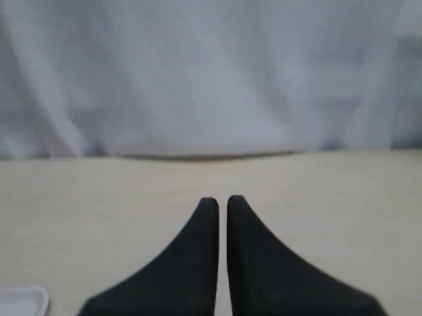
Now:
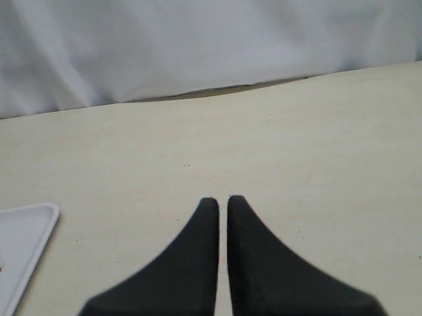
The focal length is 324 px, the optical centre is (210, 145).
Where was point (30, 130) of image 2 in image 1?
[19, 177]
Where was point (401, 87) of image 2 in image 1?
[375, 179]
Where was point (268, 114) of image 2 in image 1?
[253, 192]
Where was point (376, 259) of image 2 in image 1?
out of view
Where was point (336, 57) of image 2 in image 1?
[319, 139]
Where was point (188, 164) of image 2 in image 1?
hidden
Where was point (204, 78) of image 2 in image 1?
[196, 144]
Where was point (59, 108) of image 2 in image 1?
[49, 156]
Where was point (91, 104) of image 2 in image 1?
[82, 155]
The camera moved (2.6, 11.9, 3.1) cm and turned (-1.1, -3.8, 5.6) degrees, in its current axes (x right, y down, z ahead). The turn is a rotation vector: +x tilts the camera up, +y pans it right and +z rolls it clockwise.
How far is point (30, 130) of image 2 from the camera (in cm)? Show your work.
Match in image 1: (19, 177)
Lens distortion: small
Without the rotation = (19, 177) rotated by (1.1, 3.8, -5.6) degrees = (51, 186)
Shift in y = 186 − 130 = 56 px
Pixels from centre = 186 − 145 = 41 px
Depth = (focal length × move down − pixels from centre × move ahead) / shift = (324 × 11.9 − 41 × 3.1) / 56 = (3855.6 − 127.1) / 56 = 3728.5 / 56 = 66.6 cm
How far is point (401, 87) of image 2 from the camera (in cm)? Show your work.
Match in image 1: (375, 179)
Lens distortion: small
Without the rotation = (375, 179) rotated by (1.1, 3.8, -5.6) degrees = (405, 156)
Shift in y = 156 − 87 = 69 px
Pixels from centre = 156 − 145 = 11 px
Depth = (focal length × move down − pixels from centre × move ahead) / shift = (324 × 11.9 − 11 × 3.1) / 69 = (3855.6 − 34.1) / 69 = 3821.5 / 69 = 55.4 cm
